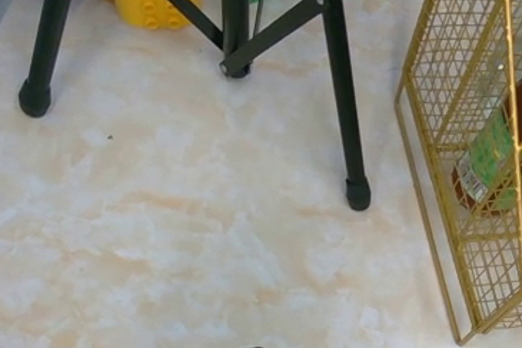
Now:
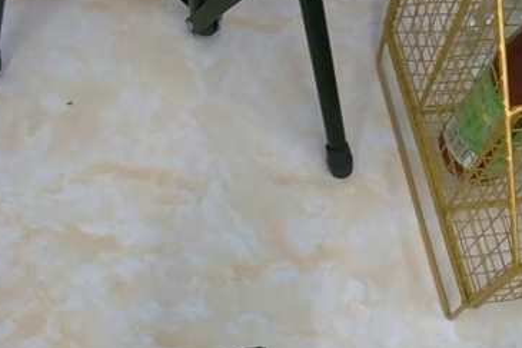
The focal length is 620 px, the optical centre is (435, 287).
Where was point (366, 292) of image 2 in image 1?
[381, 319]
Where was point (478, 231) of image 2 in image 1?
[488, 260]
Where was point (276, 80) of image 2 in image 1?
[301, 120]
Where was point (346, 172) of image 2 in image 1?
[364, 205]
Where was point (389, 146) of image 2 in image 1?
[405, 182]
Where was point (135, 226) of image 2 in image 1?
[165, 251]
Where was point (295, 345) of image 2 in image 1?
out of view
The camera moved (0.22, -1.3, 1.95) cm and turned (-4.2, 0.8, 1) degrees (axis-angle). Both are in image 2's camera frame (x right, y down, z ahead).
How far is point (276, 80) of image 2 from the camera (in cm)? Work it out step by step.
In image 1: (301, 120)
Lens distortion: small
With the camera's turn undone = (301, 120) rotated by (4.2, -0.8, -1) degrees = (285, 72)
Parallax in x = 285 - 276 = 9 px, too small to triangulate
Estimated depth ≈ 45.3 cm
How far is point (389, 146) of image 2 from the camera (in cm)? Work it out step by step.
In image 1: (405, 182)
Lens distortion: small
With the camera's turn undone = (405, 182) rotated by (4.2, -0.8, -1) degrees = (394, 135)
Parallax in y = 135 - 146 = -11 px
Pixels from centre = 135 - 287 = -152 px
Depth = (focal length * move down - pixels from centre * move ahead) / parallax = (620 * (-1.3) - (-152) * 1.95) / (-11) = (-806 - (-296.4)) / (-11) = -509.6 / (-11) = 46.3 cm
